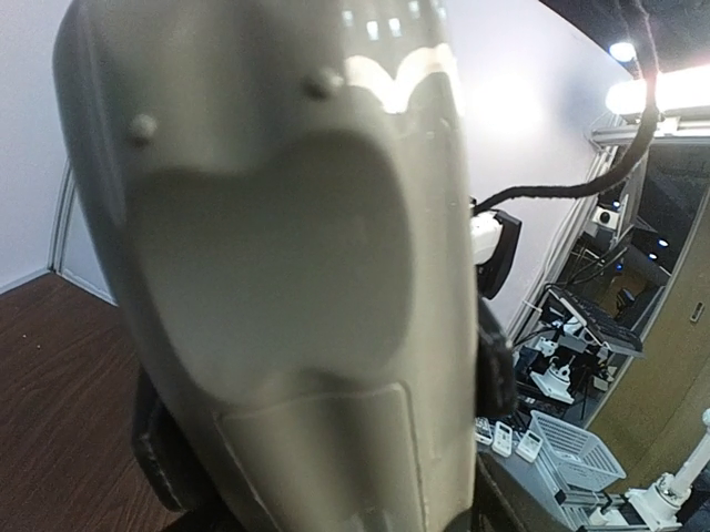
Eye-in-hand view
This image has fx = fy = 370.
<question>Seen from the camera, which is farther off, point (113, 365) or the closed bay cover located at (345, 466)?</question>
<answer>point (113, 365)</answer>
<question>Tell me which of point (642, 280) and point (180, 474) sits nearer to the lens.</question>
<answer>point (180, 474)</answer>
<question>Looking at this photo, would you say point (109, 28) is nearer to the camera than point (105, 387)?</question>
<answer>yep</answer>
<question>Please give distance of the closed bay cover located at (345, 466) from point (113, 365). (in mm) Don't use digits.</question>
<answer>six hundred thirty millimetres</answer>
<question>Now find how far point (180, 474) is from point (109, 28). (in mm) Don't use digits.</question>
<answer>fifty-eight millimetres</answer>
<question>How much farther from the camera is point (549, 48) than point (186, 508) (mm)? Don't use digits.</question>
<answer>five hundred fifty-one millimetres</answer>
